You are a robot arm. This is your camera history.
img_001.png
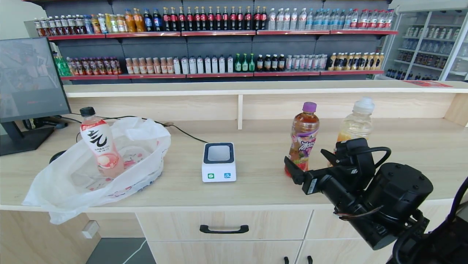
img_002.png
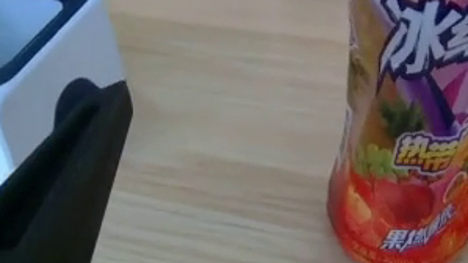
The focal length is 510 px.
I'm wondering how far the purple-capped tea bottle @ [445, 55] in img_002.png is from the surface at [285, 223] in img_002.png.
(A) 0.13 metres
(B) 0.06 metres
(A)
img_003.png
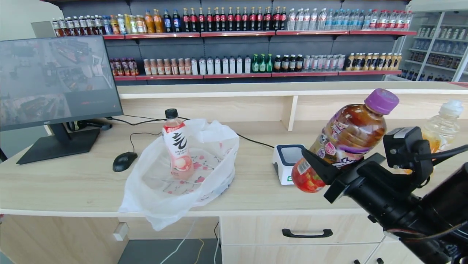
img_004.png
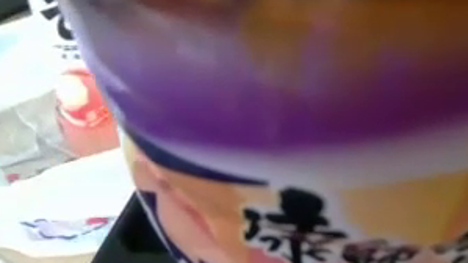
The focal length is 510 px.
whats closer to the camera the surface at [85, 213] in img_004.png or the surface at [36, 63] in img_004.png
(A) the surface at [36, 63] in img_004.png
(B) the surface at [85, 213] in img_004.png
(B)
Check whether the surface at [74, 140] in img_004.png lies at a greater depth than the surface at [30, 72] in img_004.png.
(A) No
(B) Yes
(A)
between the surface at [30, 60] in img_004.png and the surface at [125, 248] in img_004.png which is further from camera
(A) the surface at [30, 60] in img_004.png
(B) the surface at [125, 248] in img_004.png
(A)
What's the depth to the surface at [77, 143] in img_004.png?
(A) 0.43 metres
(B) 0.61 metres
(A)
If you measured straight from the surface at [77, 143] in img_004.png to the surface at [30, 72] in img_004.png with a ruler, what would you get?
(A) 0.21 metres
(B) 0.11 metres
(B)
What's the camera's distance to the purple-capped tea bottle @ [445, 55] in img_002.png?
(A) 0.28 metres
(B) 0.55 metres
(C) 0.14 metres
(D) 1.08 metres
(C)
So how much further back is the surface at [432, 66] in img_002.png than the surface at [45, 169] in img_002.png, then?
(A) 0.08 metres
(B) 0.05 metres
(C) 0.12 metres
(B)
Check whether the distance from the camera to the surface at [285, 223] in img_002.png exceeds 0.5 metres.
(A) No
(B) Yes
(A)
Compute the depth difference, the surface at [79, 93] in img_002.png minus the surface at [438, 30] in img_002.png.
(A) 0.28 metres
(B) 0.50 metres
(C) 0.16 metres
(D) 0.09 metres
(C)
